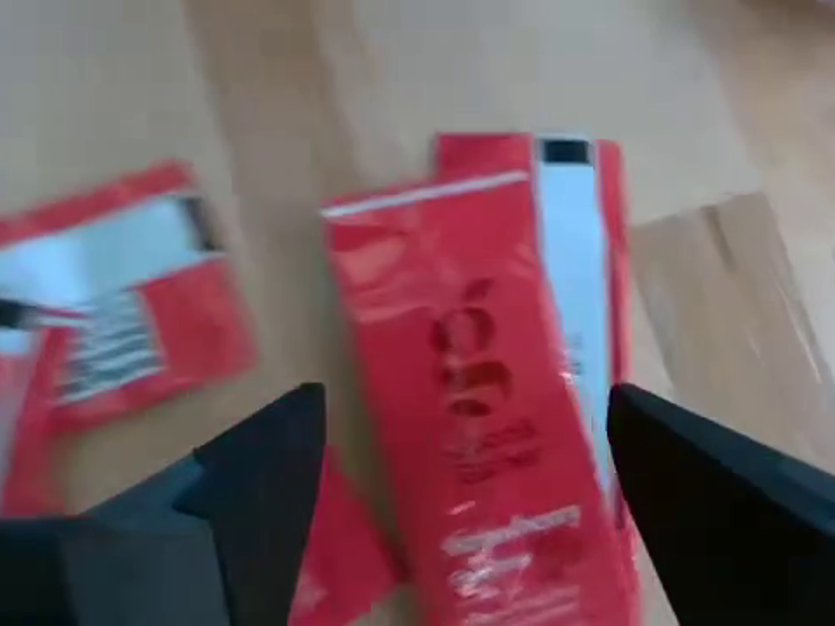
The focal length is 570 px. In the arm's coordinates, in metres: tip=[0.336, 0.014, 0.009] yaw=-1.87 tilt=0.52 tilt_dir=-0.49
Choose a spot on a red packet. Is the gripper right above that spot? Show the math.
Red packet: pixel (470, 367)
Going straight down, the gripper lands at: (463, 409)
Error right in the picture ≈ 0.002 m
Error up in the picture ≈ 0.009 m
Picture right, in the arm's axes = (cos(yaw), sin(yaw)) = (cos(-1.87), sin(-1.87)) = (-0.295, -0.956)
Picture up, in the arm's axes = (-sin(yaw), cos(yaw)) = (0.956, -0.295)
Move = error right * picture right + error up * picture up = 0.002 * (-0.295, -0.956) + 0.009 * (0.956, -0.295) = (0.008, -0.005) m
Target = tip + move = (0.336, 0.014) + (0.008, -0.005) = (0.344, 0.009) m
Distance to move = sqrt(0.008^2 + (-0.005)^2) = 0.009 m
Lined up (within 0.02 m)? 0.009 < 0.02, so yes
